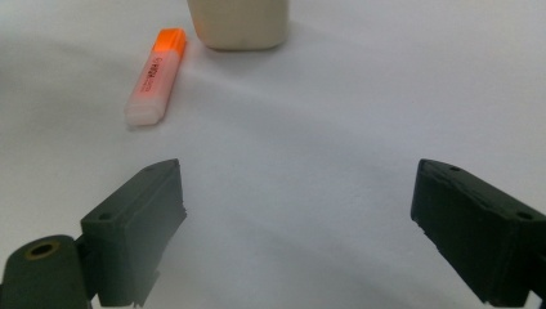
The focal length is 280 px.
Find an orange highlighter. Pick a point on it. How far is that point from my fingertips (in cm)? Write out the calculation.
Where the fingertips would meet: at (294, 170), depth ≈ 11.2 cm
Orange highlighter: at (148, 99), depth ≈ 18.6 cm
Forward = object depth − fingertip depth = 18.6 − 11.2 = 7.4 cm
Right of the fingertips ≈ -9.1 cm
Down from the fingertips ≈ -4.3 cm
Distance = √(forward² + right² + down²) = √(7.4² + (-9.1)² + (-4.3)²) = 12.5 cm
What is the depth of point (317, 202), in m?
0.146
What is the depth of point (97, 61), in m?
0.251
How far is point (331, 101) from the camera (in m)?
0.199
